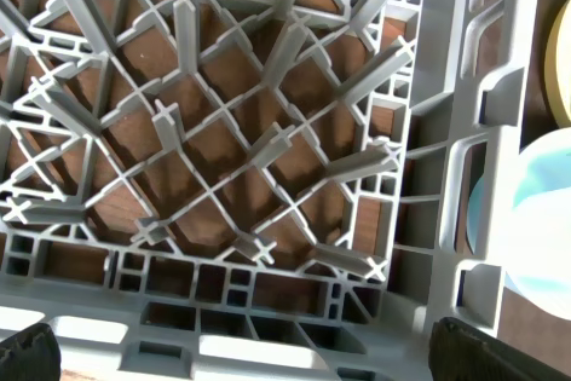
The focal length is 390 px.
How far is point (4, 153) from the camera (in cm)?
24.8
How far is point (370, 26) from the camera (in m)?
0.27
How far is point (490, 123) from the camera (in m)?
0.20
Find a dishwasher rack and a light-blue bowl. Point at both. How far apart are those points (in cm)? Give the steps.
Dishwasher rack: at (212, 166), depth ≈ 26.3 cm
Light-blue bowl: at (564, 214), depth ≈ 22.3 cm
Difference across the image ≈ 20.7 cm
Depth difference = 26.3 - 22.3 = 4.0 cm
Straight-line distance = √(difference across the image² + depth difference²) = √(20.7² + 4.0²) = 21.1 cm
